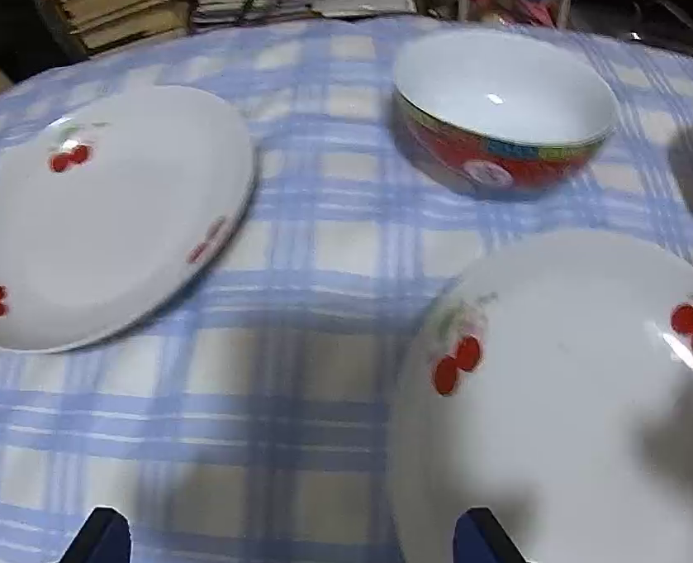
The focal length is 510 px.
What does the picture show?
Two white plates with red cherry designs and a bowl with a colorful patterned outside sit on a blue-and-cream checked tablecloth, with dark gripper tips at the bottom edge.

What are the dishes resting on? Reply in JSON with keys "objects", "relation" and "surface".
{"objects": ["plate", "plate", "bowl"], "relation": "on", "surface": "checked tablecloth"}

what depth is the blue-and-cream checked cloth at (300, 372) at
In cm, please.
20.9

